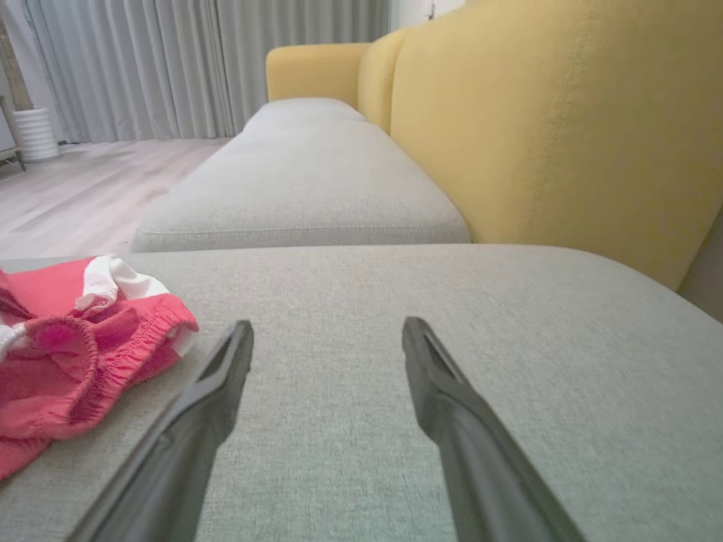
camera-nearest of the spot at pixel <602, 37> and the spot at pixel <510, 360>: the spot at pixel <510, 360>
nearer of the spot at pixel <587, 419> and the spot at pixel <364, 510>: the spot at pixel <364, 510>
the spot at pixel <401, 458> camera range: 7 inches
the spot at pixel <54, 40>–the spot at pixel <510, 360> distance: 170 inches
camera-to-spot at pixel <473, 123> distance: 27 inches
the spot at pixel <54, 40> distance from lens: 116 inches
